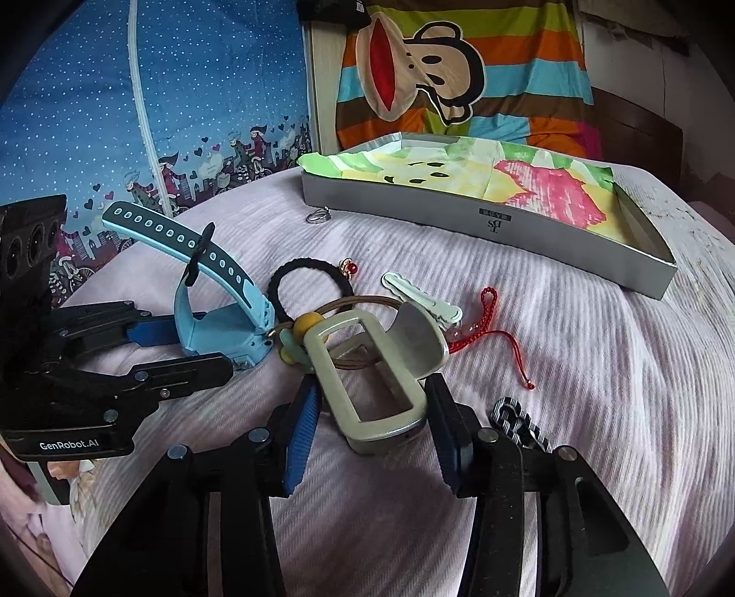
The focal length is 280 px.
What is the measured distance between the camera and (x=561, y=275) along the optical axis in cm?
15.3

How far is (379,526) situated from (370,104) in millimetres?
1462

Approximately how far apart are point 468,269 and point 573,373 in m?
0.09

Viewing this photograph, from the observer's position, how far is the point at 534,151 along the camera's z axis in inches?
11.82

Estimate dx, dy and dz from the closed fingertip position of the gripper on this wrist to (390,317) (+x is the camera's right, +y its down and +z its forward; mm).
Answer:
(11, -32, 26)

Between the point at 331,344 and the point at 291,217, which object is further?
the point at 291,217

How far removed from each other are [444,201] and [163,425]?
0.717 ft

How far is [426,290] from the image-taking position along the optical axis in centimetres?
16.4

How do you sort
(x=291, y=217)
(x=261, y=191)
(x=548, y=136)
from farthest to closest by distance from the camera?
(x=548, y=136)
(x=261, y=191)
(x=291, y=217)

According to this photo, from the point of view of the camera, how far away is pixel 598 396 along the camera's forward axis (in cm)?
9.4

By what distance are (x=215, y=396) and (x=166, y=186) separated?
80.5 centimetres

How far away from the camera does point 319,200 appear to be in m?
0.24

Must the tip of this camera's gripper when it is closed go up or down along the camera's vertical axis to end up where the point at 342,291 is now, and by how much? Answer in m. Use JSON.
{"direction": "up", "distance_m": 0.048}

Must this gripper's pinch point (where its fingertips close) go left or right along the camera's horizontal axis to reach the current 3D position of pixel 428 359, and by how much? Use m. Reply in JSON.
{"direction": "right", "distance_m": 0.022}

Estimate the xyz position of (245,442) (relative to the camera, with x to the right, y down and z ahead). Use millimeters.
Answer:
(-36, 39, 71)

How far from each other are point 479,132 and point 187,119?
3.693 ft

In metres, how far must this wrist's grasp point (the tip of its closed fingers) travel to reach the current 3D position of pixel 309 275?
0.09

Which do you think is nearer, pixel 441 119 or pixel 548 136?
pixel 548 136

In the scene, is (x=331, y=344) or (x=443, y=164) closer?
(x=331, y=344)

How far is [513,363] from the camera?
4.82 inches

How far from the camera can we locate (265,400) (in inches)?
4.56

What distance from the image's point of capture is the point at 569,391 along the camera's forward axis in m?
0.10

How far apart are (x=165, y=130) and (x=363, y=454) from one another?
0.92 m

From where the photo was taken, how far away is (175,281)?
17.0 cm

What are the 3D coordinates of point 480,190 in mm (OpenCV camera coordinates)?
(120, -128, 267)

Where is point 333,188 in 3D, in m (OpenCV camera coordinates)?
(-0.030, -0.103, 0.225)

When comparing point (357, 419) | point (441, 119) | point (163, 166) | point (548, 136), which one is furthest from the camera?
point (441, 119)
